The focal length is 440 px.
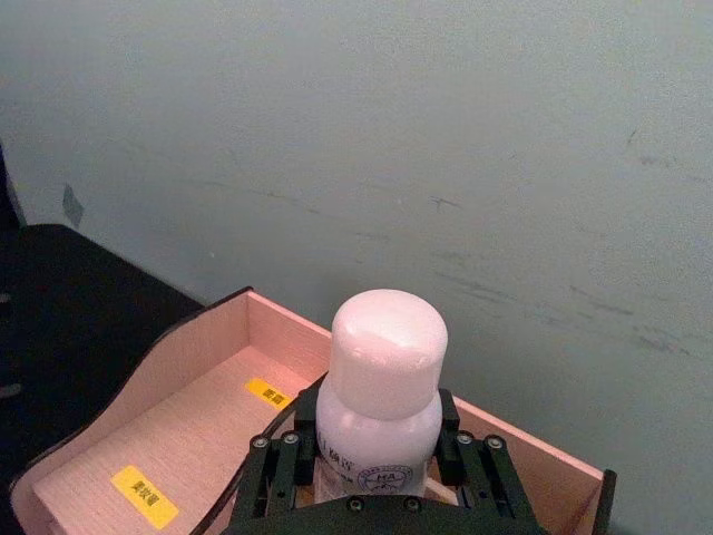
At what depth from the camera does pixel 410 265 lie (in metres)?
0.37

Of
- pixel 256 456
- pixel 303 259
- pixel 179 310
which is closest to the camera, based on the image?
pixel 256 456

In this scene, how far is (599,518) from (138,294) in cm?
55.4

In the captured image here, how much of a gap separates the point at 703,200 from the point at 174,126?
470 mm

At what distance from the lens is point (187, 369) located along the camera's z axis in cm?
33.0

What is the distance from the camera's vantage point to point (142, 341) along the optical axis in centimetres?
50.2

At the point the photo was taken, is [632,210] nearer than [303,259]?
Yes

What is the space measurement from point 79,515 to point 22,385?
25.7 cm

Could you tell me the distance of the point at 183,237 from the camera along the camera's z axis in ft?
1.81

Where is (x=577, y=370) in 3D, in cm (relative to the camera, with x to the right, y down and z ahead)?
(16.4, 7.5, 31.9)

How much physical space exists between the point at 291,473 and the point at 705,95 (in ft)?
0.87

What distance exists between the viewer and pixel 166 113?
0.47 metres

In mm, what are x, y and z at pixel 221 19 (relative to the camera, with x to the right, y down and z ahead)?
(-116, -219, 383)

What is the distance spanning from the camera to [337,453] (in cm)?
13.5

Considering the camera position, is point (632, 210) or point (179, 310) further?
point (179, 310)

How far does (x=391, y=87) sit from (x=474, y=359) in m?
0.23

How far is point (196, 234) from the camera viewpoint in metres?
0.53

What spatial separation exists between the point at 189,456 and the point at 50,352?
0.30 meters

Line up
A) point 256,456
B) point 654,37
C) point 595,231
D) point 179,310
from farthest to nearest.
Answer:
1. point 179,310
2. point 595,231
3. point 654,37
4. point 256,456

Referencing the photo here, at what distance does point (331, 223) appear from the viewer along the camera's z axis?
15.78 inches

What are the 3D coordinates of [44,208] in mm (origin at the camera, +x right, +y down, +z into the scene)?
(-552, -105, 775)

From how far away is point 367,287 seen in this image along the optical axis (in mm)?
405
